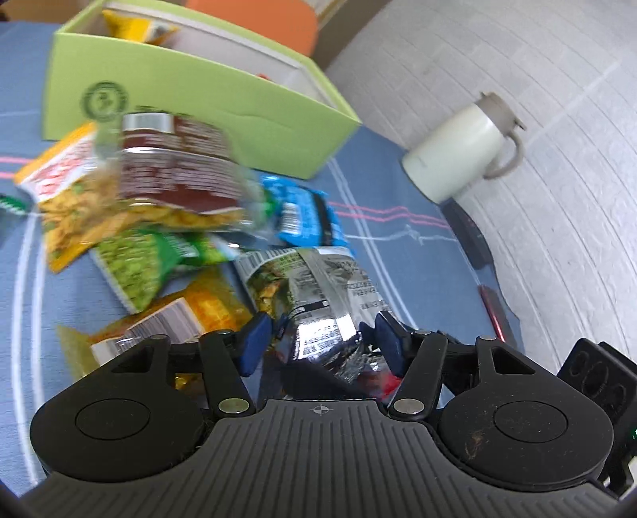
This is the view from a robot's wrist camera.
[request] Let me check the distance from the point at (288, 261) to the point at (85, 337). Use cm. Just the number.
[reply] 12.7
[request] What depth would a depth sensor at the camera report for the point at (227, 148) (cm)? Just the number.
[reply] 19.5
[request] If I'm looking through this camera, how far away is the point at (104, 138) (cm)? Just the number.
[reply] 13.8
[request] The point at (548, 190) is it farther from camera than the point at (333, 62)? Yes or no?
[reply] No.
[request] What is the distance between the point at (119, 237) and the point at (333, 62), measured point to point (cm)? Just the number.
[reply] 118.5
